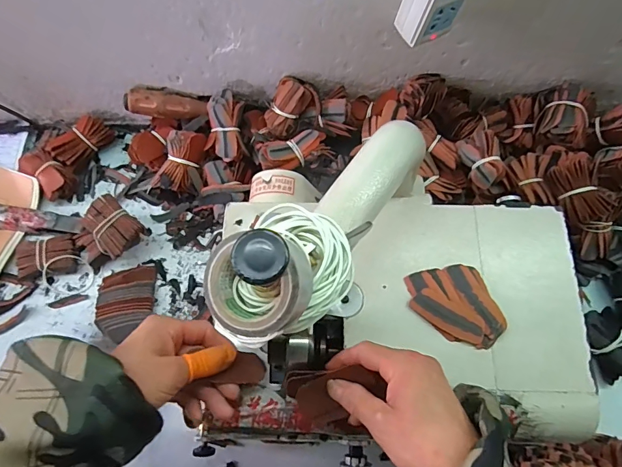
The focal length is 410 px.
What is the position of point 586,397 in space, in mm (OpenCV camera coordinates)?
(240, 143, 358)

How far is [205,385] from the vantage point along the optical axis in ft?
1.10

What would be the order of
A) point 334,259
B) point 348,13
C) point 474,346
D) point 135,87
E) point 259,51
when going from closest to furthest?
point 334,259 → point 474,346 → point 348,13 → point 259,51 → point 135,87

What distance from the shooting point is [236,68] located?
0.50 m

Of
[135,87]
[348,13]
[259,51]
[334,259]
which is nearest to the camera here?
[334,259]

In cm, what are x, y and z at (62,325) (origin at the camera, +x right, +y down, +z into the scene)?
(-31.5, 11.7, 52.0)

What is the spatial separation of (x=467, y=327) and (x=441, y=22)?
0.28m

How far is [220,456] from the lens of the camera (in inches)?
18.42

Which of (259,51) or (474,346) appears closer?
(474,346)

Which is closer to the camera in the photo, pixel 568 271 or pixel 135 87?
pixel 568 271

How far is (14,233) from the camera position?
0.55m

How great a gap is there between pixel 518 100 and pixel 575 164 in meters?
0.11

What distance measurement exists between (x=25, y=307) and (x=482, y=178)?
58.9 centimetres

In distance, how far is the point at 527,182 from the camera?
1.653ft

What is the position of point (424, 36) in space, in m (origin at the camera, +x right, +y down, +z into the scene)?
(0.107, -0.186, 0.387)

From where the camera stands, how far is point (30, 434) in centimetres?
24.9

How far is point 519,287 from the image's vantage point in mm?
388

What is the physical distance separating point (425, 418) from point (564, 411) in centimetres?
17.3

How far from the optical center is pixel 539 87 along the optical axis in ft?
1.72

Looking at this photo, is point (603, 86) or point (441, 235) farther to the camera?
point (603, 86)

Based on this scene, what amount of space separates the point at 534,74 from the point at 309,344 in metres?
0.43

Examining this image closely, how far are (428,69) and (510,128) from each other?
0.14 meters

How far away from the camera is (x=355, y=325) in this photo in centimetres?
37.9
